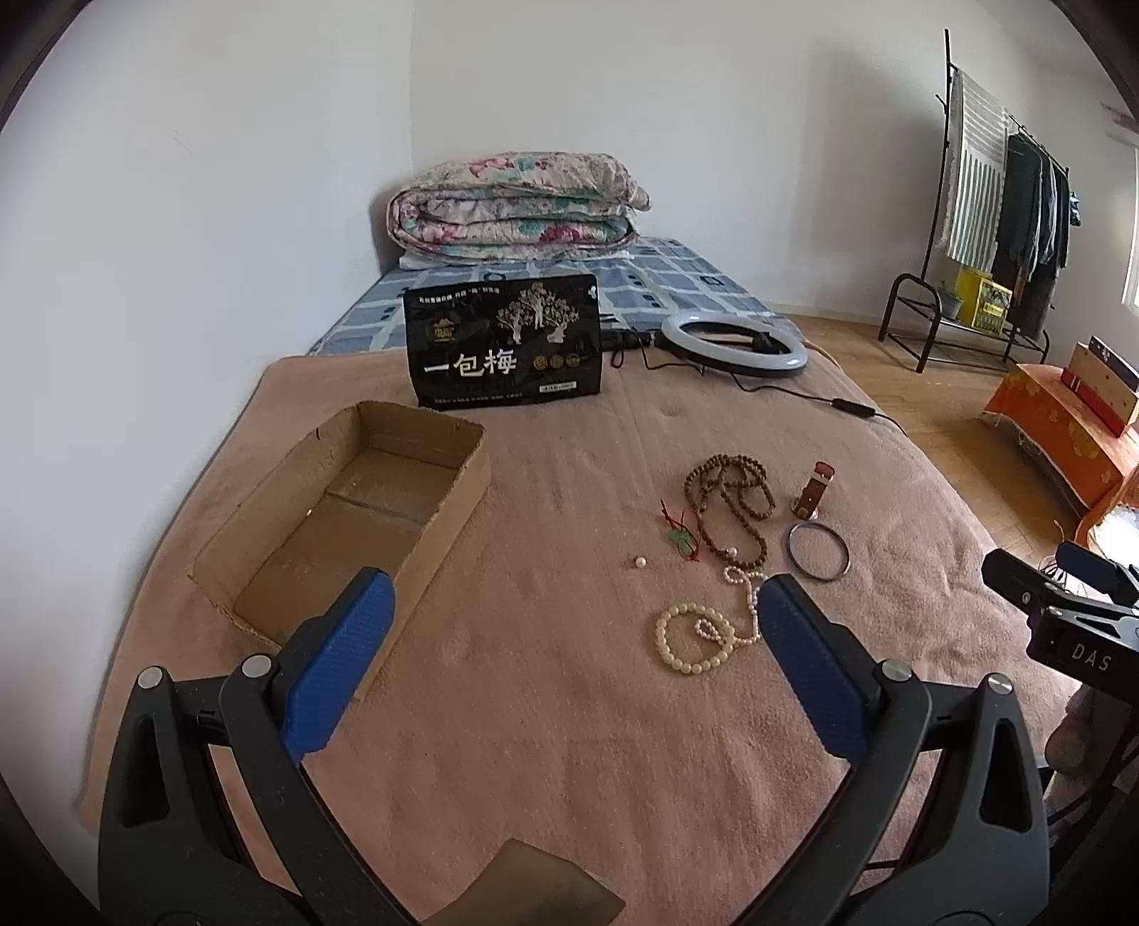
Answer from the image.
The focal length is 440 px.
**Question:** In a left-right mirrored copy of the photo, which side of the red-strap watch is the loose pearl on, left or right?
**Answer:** Right

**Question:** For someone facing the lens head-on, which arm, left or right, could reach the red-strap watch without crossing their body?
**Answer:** Left

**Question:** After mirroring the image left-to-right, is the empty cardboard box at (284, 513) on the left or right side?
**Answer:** Right

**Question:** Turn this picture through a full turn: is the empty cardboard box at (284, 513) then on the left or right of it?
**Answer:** Left

